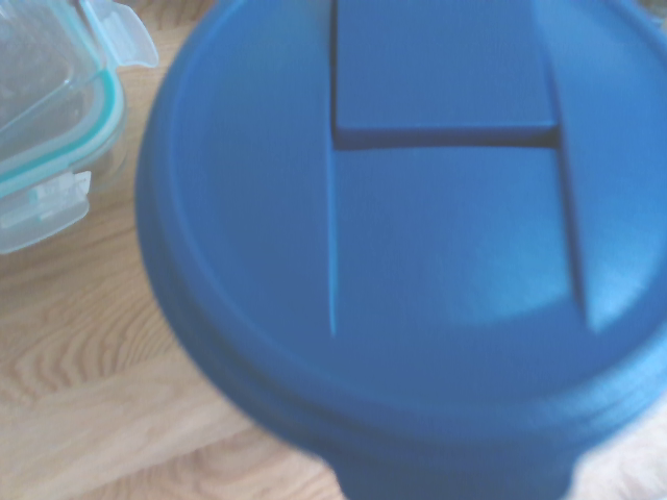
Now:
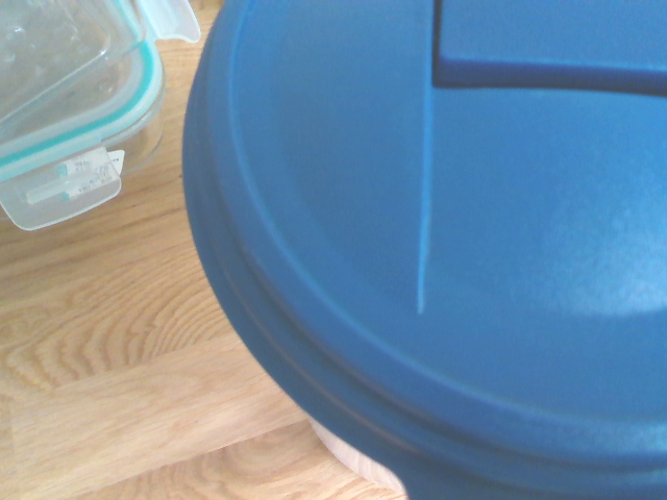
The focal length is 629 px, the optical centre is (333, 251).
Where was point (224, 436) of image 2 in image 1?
[197, 439]
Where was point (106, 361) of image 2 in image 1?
[83, 374]
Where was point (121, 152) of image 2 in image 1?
[88, 173]
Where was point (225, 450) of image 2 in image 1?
[198, 452]
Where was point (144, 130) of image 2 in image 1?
[109, 151]
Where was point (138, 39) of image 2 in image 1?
[99, 68]
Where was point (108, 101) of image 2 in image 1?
[74, 128]
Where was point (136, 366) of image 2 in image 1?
[110, 376]
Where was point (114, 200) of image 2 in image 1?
[83, 218]
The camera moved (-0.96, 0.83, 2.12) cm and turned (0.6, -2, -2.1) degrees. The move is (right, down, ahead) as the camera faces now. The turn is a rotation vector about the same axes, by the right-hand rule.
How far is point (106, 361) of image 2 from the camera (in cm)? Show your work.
Same point in image 1: (83, 374)
Lens distortion: small
With the camera's turn undone = (83, 374) rotated by (-0.6, 2, 2.1) degrees = (103, 370)
Shift in y = 370 - 361 = 9 px, too small to triangulate
Estimated depth ≈ 30.7 cm
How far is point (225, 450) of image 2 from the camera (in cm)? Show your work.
Same point in image 1: (198, 452)
Lens distortion: small
With the camera's turn undone = (198, 452) rotated by (-0.6, 2, 2.1) degrees = (213, 453)
Shift in x = 213 - 225 = -12 px
Pixels from centre = 213 - 333 = -120 px
Depth = (focal length * move right - pixels from centre * move ahead) / shift = (629 * (-0.96) - (-120) * 2.12) / (-12) = (-603.84 - (-254.4)) / (-12) = -349.44 / (-12) = 29.1 cm
